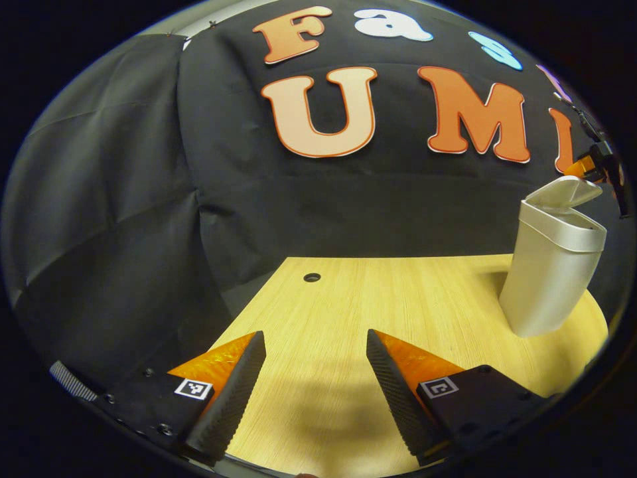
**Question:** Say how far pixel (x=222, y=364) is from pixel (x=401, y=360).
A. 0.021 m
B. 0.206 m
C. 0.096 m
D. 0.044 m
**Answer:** C

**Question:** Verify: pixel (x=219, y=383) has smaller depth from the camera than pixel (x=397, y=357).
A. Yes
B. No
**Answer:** A

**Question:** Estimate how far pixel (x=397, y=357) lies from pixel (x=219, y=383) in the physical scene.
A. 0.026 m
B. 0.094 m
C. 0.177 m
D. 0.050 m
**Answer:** B

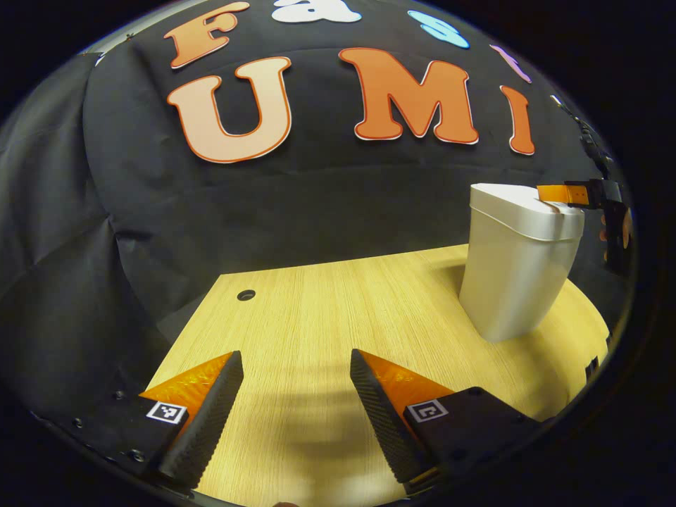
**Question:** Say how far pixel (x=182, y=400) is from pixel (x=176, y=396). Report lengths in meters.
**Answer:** 0.004 m

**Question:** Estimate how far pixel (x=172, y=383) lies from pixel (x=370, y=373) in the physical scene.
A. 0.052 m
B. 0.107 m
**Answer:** B

